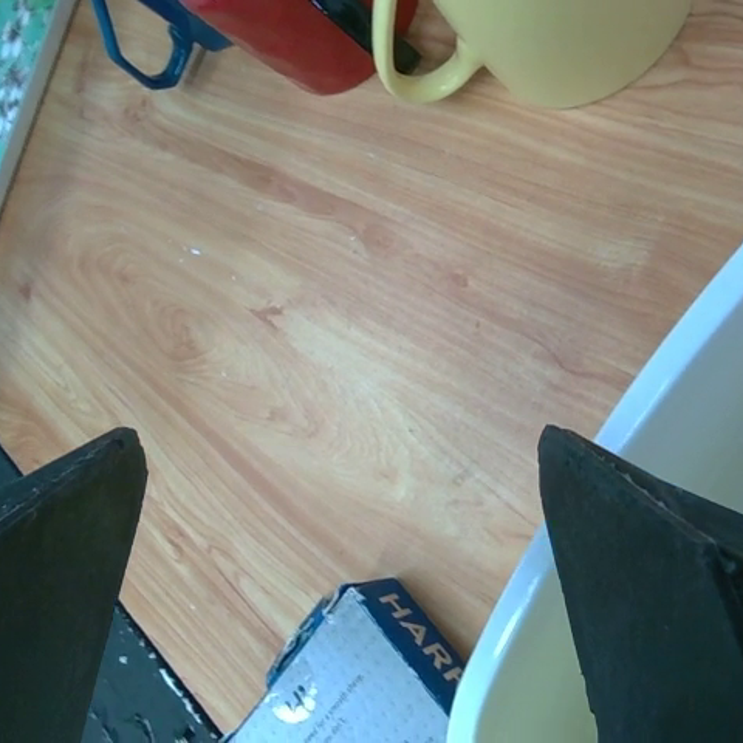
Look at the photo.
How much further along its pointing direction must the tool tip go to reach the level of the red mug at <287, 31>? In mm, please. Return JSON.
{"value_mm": 214}
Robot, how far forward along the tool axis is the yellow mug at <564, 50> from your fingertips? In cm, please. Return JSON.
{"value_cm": 14.5}
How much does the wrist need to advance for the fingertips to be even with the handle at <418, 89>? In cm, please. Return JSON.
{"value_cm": 18.8}
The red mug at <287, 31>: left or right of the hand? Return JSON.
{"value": "left"}
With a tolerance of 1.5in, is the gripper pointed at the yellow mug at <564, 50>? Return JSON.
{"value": false}
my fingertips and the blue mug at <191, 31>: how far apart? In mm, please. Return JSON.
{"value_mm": 322}
